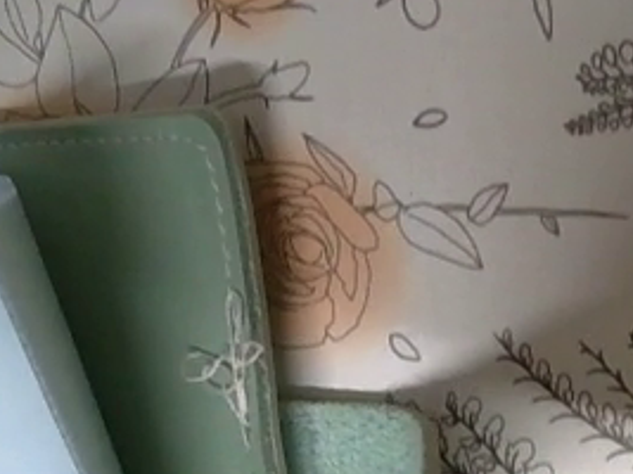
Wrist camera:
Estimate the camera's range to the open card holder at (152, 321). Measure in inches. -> ~5.2 in
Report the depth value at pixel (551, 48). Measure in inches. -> ~4.0 in
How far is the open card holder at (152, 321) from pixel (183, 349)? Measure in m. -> ~0.006 m
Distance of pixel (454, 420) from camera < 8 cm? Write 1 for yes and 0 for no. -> 0
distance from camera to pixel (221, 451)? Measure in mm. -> ~132 mm
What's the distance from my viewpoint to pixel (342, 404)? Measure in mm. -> ~125 mm
